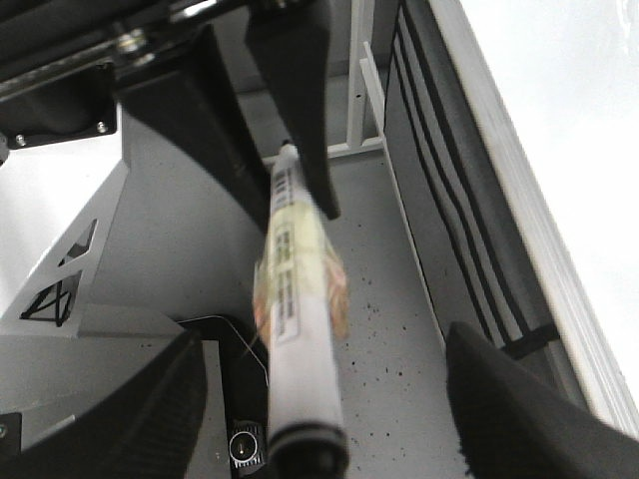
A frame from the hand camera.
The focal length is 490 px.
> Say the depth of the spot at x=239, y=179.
The camera is 15.1 cm from the spot at x=239, y=179.
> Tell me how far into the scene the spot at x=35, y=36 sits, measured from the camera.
Depth: 12.6 cm.
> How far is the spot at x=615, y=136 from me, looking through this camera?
I'd estimate 25.2 cm.
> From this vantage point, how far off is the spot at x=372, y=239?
It's 115.5 cm away.
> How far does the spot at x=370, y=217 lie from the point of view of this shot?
The depth is 117.8 cm.
